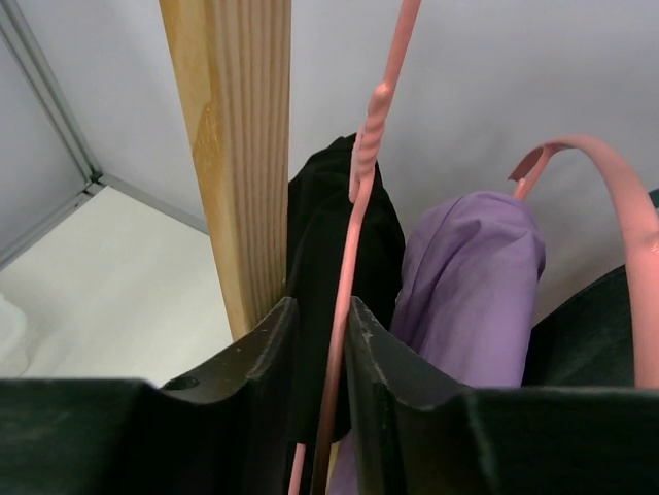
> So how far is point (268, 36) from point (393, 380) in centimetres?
11.1 centimeters
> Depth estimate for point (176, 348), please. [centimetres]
57.8 centimeters
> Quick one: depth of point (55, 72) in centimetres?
62.1 centimeters
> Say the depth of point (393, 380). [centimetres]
7.7 centimeters
